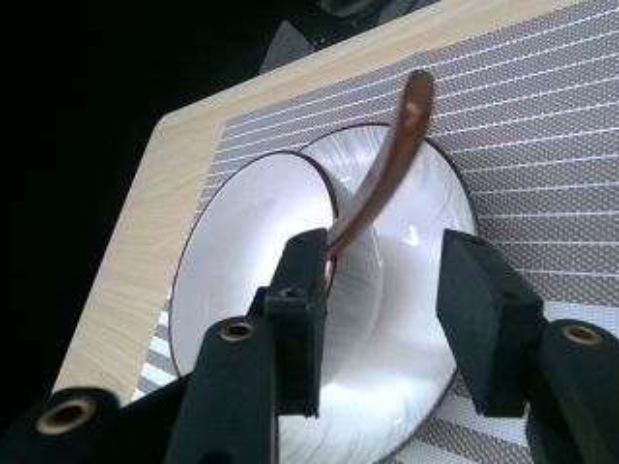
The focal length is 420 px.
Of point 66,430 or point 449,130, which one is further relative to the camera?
point 449,130

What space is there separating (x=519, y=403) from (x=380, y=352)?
0.132 metres

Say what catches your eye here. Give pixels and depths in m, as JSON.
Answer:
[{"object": "white saucer", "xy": [440, 194], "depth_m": 0.200}, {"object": "grey striped placemat", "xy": [612, 116], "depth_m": 0.168}, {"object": "white bowl", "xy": [244, 232], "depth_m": 0.234}, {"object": "brown wooden spoon", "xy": [387, 163], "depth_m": 0.085}]

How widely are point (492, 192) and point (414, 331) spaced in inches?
3.01

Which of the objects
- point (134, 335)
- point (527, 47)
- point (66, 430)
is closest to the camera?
point (66, 430)

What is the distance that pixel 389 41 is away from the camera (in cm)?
29.3

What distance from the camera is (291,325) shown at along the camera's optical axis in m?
0.075

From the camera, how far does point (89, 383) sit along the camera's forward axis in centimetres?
44.5

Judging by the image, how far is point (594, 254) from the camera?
0.513ft

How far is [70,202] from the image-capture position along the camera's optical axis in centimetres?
89.0

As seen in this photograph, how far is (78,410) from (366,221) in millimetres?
66

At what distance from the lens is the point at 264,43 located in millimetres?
1414

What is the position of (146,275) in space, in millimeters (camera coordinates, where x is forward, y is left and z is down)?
(442, 165, 44)

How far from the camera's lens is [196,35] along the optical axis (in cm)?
120.8

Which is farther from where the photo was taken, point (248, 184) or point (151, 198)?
point (151, 198)

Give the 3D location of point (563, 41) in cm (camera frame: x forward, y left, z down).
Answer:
(19.6, -12.5, -9.4)

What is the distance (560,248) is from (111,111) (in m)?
1.032

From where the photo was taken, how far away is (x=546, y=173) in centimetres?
18.1
